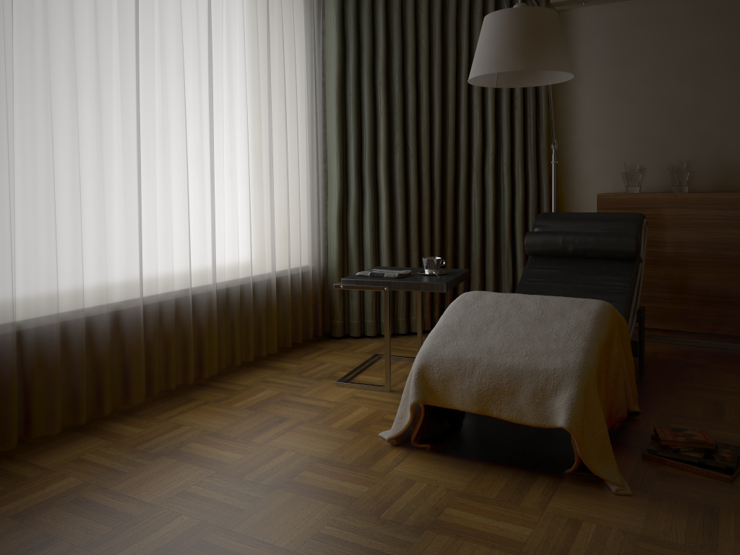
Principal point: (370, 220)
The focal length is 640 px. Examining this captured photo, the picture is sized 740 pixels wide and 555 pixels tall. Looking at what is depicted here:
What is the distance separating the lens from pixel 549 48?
101 inches

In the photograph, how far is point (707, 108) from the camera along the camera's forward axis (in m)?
4.03

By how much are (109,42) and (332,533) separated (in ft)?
6.77

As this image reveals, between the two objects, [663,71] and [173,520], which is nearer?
[173,520]

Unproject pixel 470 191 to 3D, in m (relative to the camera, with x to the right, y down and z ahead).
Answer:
(0.67, -0.19, 4.29)

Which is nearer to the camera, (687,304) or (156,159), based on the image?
(156,159)

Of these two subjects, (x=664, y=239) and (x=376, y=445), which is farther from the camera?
(x=664, y=239)

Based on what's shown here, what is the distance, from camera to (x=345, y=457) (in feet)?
7.40

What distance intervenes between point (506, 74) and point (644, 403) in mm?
1589

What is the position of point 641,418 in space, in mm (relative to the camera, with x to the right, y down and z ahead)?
(1106, 807, 2603)

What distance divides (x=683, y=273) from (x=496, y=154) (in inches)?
53.7

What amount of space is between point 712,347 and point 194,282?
2.93m

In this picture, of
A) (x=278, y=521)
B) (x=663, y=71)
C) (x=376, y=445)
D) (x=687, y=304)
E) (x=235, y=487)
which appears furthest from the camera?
(x=663, y=71)

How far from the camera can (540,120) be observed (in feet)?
14.2

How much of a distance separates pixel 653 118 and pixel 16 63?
3.66 meters

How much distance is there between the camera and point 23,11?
7.56 feet

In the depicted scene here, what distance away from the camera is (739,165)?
3958mm

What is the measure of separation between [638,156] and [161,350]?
10.5 ft

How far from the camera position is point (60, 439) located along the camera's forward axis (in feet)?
8.06

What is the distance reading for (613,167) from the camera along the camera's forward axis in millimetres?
4324

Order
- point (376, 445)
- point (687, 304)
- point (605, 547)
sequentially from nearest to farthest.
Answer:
point (605, 547) < point (376, 445) < point (687, 304)

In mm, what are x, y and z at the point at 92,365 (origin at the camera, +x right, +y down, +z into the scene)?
(-1129, 590, 2593)

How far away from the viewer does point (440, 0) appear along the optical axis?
13.3 feet
